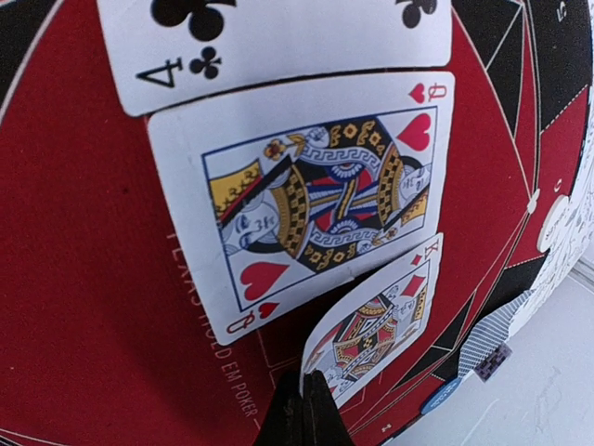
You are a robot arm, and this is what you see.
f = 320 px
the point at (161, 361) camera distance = 8.0 cm
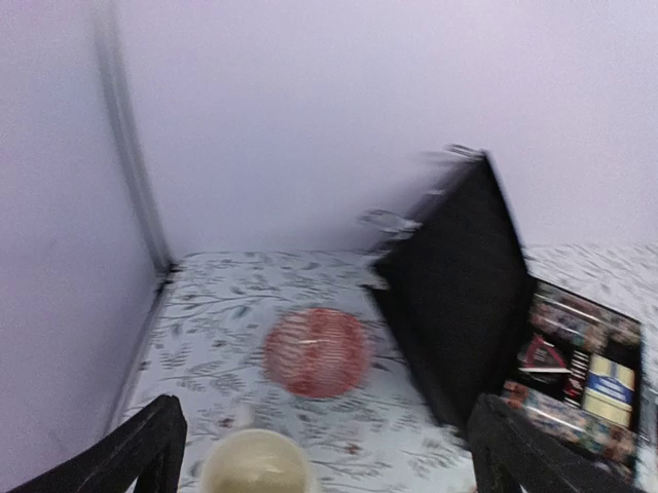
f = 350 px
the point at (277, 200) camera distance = 52.9 cm
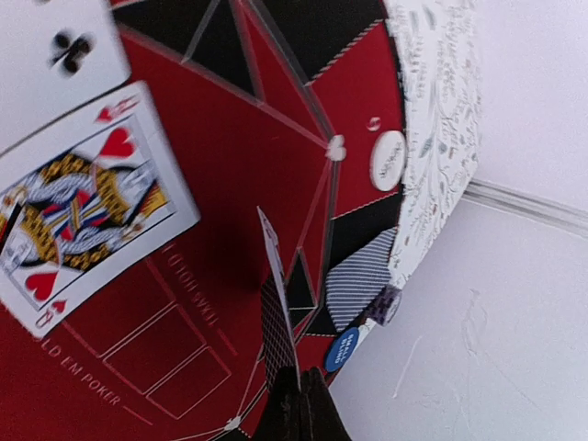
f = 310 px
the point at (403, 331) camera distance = 37.5 cm
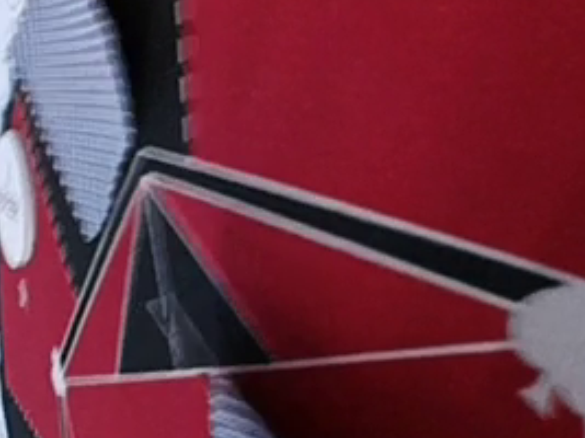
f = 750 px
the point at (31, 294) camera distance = 25.9 cm
